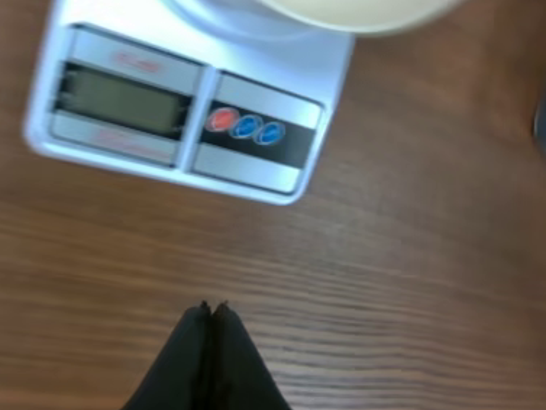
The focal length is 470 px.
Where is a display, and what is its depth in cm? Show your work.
Position in the image: (105, 97)
Opposite edges: (66, 86), (177, 118)
Apparent size = √((177 − 66)² + (118 − 86)²) = 116 px
True size ≈ 5.5 cm
Depth = focal length × true size / apparent size = 470 × 5.5 / 116 = 22.3 cm
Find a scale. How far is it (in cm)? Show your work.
Position in the image: (189, 84)
Opposite edges: (50, 19), (340, 89)
Apparent size = √((340 − 50)² + (89 − 19)²) = 298 px
True size ≈ 15.5 cm
Depth = focal length × true size / apparent size = 470 × 15.5 / 298 = 24.4 cm
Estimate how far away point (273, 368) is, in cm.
30.6
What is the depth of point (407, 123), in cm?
31.5
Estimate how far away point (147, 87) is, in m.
0.229
